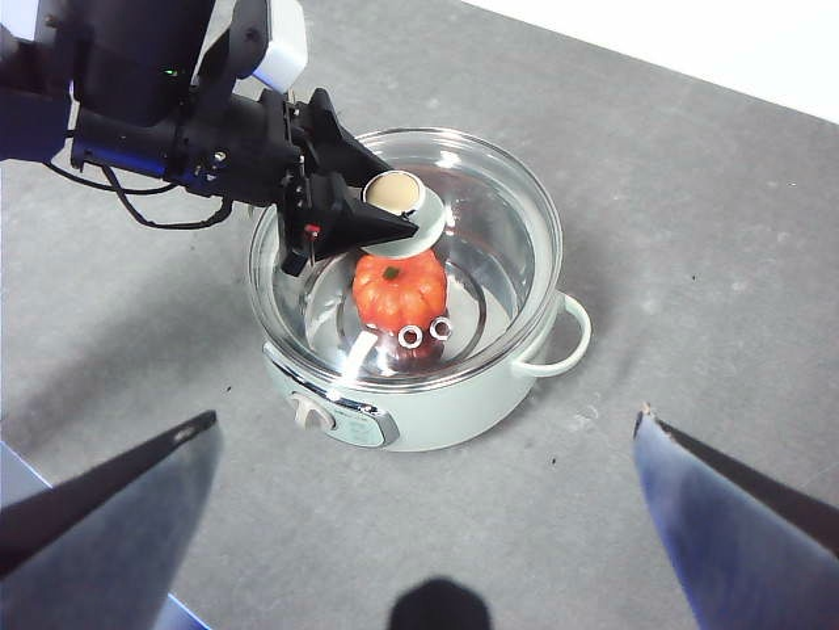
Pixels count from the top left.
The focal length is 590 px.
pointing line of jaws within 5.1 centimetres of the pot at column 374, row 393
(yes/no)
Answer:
no
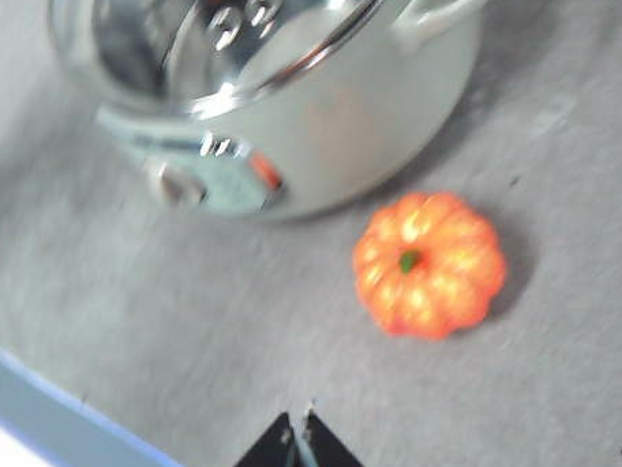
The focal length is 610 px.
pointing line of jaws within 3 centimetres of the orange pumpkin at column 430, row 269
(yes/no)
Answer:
no
